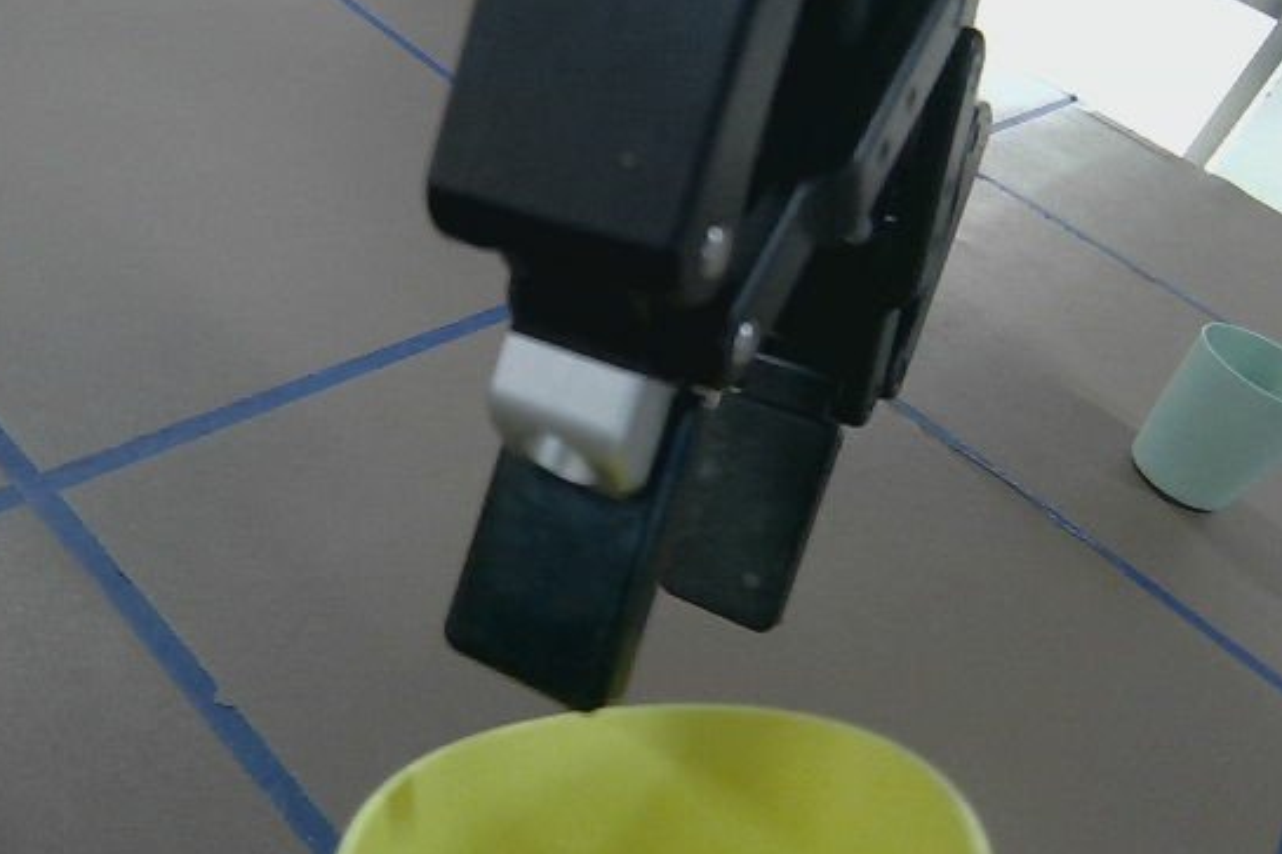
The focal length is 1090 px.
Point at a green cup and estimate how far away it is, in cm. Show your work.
Position in the image: (1243, 403)
Opposite edges: (1183, 503), (1281, 348)
Apparent span = √((1281 - 1183)² + (503 - 348)²) = 183 px
Actual span ≈ 10.1 cm
Depth = focal length · actual span / apparent span = 1090 · 10.1 / 183 = 60.2 cm
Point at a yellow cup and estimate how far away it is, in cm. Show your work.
Position in the image: (622, 817)
Opposite edges: (356, 819), (977, 819)
Apparent span = 977 - 356 = 621 px
Actual span ≈ 8.2 cm
Depth = focal length · actual span / apparent span = 1090 · 8.2 / 621 = 14.4 cm
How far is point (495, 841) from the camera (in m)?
0.151
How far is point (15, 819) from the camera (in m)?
0.288
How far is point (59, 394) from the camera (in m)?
0.408
